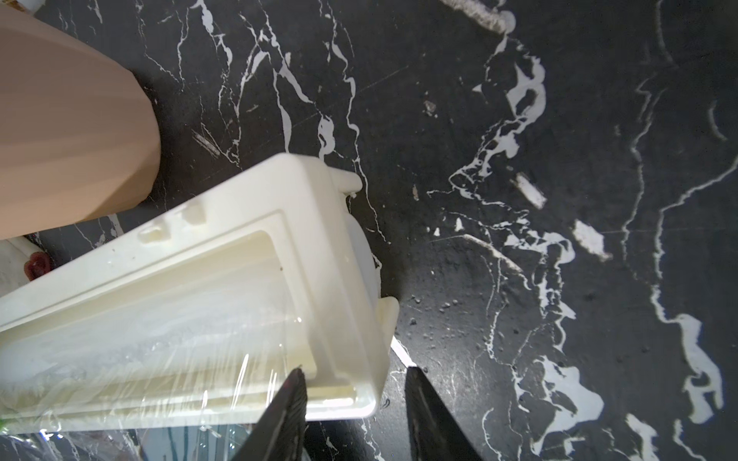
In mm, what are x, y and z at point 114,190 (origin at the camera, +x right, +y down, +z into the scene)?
(-170, -29, 180)

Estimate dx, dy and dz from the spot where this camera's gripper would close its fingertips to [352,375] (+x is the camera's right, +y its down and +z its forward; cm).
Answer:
(-0.2, -0.4, -0.3)

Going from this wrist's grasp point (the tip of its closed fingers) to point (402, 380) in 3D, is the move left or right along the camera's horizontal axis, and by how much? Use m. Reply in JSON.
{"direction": "right", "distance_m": 0.029}

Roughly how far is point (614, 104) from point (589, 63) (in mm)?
21

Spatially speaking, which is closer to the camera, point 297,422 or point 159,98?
point 297,422

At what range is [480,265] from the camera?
145 millimetres

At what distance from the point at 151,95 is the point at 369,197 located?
18.5cm

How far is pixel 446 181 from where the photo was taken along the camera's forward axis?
0.470ft

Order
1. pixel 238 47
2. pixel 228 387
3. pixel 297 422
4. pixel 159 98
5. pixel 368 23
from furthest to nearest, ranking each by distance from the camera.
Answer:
1. pixel 159 98
2. pixel 238 47
3. pixel 368 23
4. pixel 228 387
5. pixel 297 422

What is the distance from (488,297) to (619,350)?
2.59 inches

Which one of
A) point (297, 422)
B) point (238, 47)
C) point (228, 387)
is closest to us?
point (297, 422)

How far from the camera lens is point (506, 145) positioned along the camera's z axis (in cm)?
13.2

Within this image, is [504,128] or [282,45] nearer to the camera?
[504,128]

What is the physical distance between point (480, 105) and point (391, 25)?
0.06m

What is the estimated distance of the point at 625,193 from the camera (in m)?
0.12

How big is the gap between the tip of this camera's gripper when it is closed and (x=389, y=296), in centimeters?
7.2

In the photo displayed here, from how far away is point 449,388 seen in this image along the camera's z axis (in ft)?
0.54

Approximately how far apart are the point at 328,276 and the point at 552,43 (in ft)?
0.47

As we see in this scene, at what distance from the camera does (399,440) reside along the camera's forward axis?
0.18m

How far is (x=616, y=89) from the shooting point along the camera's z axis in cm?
11.6

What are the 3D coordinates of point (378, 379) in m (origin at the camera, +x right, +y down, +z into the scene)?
(0.008, 0.049, 0.093)

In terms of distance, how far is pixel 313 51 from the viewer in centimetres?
15.4

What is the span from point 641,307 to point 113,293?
0.26 meters

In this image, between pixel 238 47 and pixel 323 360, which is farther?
pixel 238 47

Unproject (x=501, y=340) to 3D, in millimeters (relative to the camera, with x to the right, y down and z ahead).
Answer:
(84, 58, 150)

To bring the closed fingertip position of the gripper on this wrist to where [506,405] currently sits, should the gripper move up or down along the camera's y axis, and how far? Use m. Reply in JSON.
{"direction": "down", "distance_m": 0.045}

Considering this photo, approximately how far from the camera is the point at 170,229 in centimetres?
10.5
